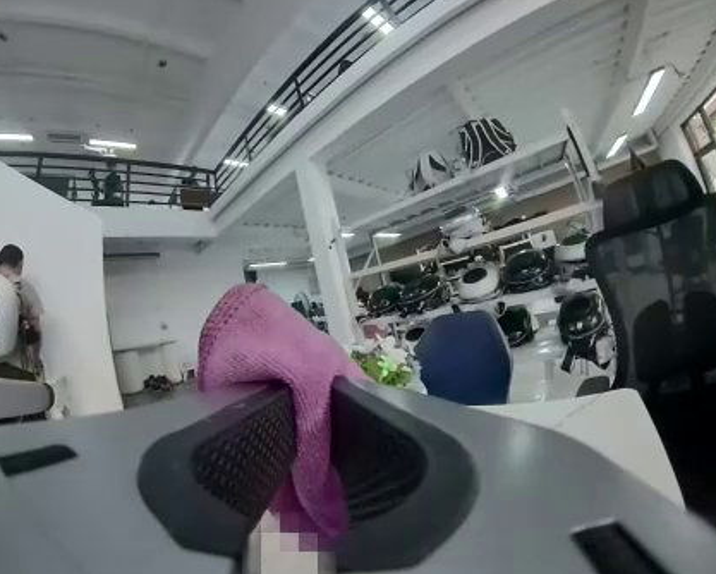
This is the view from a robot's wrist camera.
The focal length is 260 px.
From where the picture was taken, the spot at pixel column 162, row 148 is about 5.5 metres away.
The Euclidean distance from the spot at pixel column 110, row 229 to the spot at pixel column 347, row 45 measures 4.0 metres.
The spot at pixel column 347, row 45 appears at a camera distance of 2.1 metres.
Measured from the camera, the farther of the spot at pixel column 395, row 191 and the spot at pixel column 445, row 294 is the spot at pixel column 395, row 191.
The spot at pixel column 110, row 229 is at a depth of 2.6 metres.
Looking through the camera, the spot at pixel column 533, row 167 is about 1.7 metres away.
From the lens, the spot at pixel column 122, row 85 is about 3.1 metres away.
